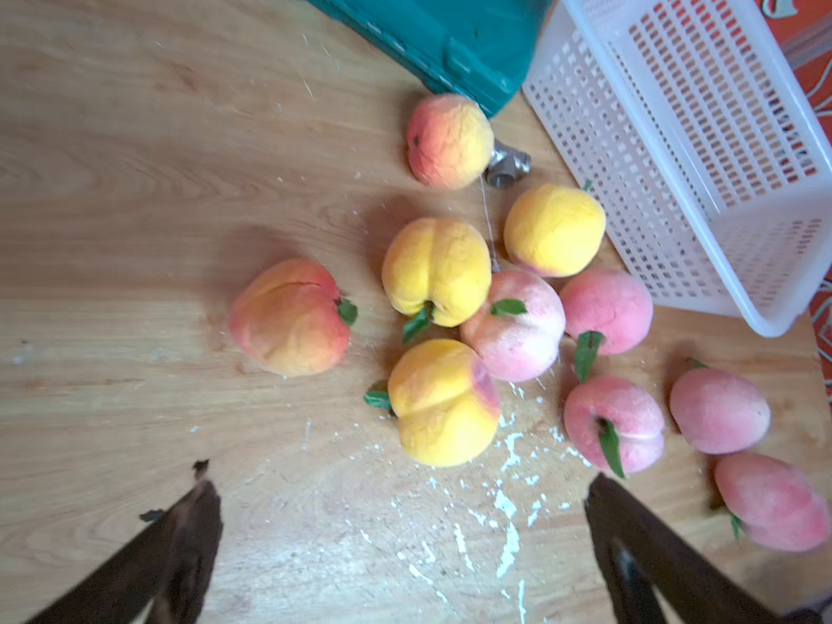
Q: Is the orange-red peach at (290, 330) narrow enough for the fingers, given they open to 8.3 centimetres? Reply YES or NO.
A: YES
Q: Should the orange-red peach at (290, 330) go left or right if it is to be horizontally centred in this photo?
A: right
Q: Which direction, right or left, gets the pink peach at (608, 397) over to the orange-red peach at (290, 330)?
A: left
